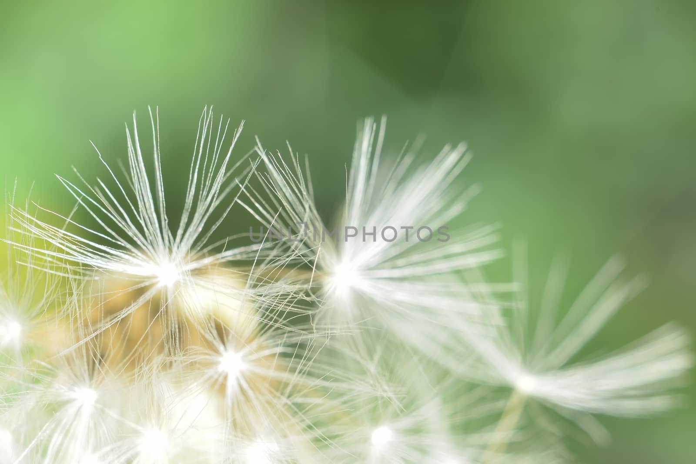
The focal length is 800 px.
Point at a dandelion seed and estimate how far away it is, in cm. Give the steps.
Location: (378, 208)
Opposite edges: (240, 200), (497, 257)
Span in pixels = sqrt((497 - 240)^2 + (257 - 200)^2) = 263 px
Physical span ≈ 1.0 cm
Distance from the camera = focal length * physical span / span in pixels = 800 * 1.0 / 263 = 3.0 cm
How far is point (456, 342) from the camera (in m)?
0.032
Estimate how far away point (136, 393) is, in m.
0.026
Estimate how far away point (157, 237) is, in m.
0.027
